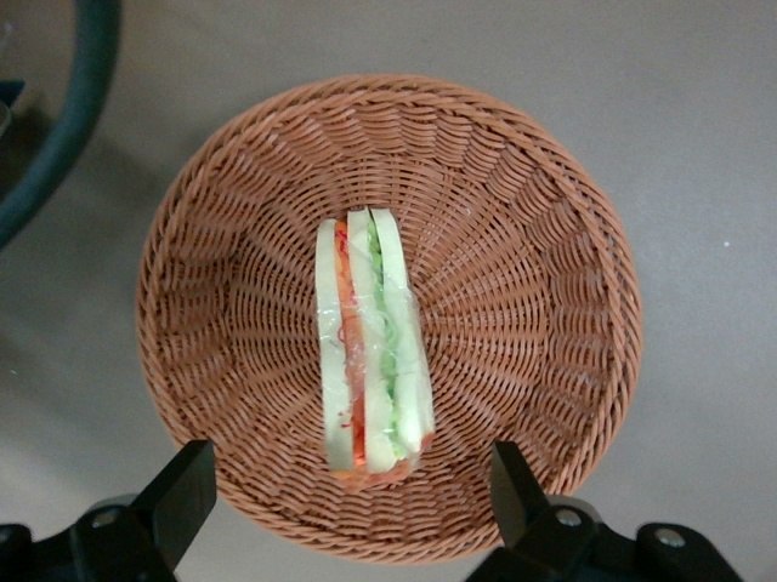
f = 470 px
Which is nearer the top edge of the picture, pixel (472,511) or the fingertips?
the fingertips
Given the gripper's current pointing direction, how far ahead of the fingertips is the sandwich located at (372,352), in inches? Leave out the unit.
2.6
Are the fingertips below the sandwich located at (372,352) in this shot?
yes
